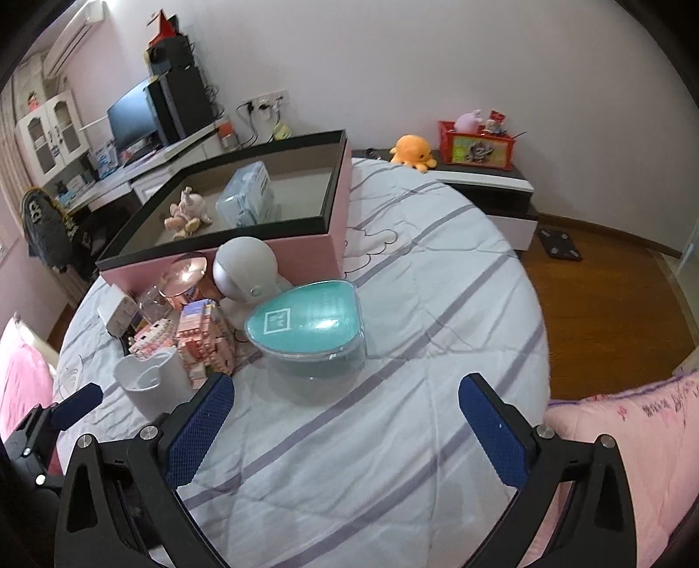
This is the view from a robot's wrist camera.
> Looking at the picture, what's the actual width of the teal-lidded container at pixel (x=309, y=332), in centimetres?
Roughly 6.2 centimetres.
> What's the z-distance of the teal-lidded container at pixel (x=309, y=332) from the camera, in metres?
0.141 metres, roughly.
